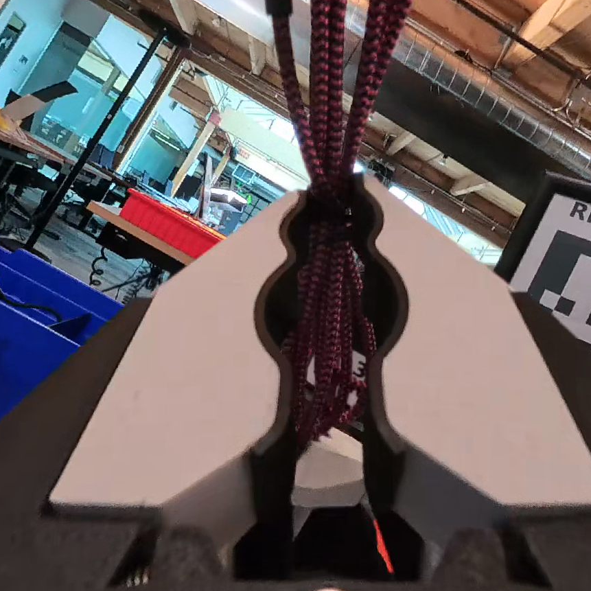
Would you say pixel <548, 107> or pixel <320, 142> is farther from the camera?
Pixel <548, 107>
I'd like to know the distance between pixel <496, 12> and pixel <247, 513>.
4906 millimetres
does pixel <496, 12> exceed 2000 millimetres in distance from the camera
Yes
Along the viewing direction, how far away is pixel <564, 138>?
3945 millimetres
